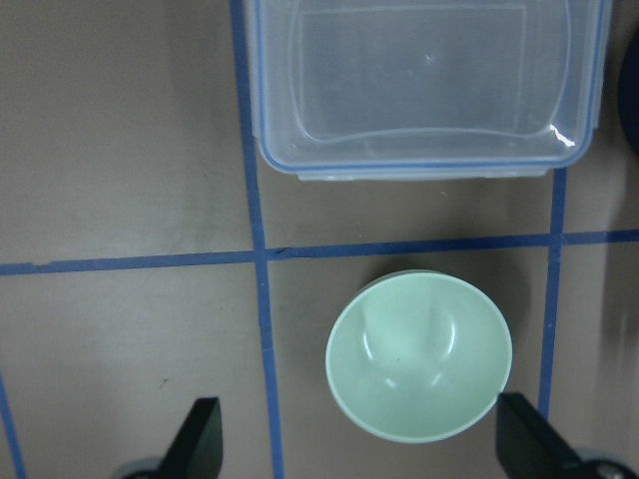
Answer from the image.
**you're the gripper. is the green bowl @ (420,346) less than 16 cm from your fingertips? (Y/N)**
N

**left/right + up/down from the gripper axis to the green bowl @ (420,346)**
7.2 cm to the right and 5.9 cm down

